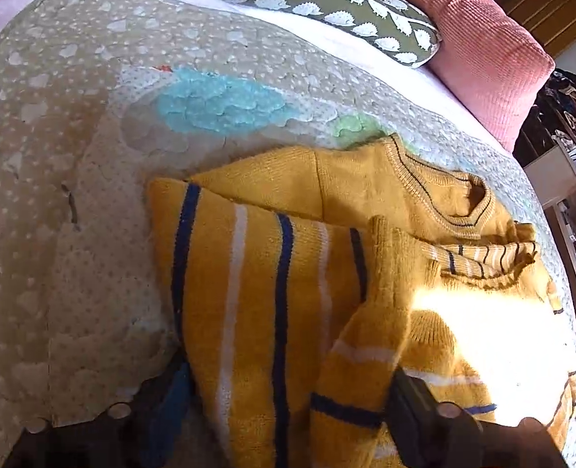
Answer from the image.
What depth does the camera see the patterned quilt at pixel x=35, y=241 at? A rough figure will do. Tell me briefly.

The camera is 4 inches from the patterned quilt at pixel x=35, y=241.

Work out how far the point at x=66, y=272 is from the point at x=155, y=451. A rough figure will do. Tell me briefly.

About 3 inches.

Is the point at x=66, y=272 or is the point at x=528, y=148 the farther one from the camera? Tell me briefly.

The point at x=528, y=148, it's more distant.

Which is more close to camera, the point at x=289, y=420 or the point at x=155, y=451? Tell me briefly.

The point at x=155, y=451, it seems.

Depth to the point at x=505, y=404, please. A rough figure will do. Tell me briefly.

Estimated at 7 inches.

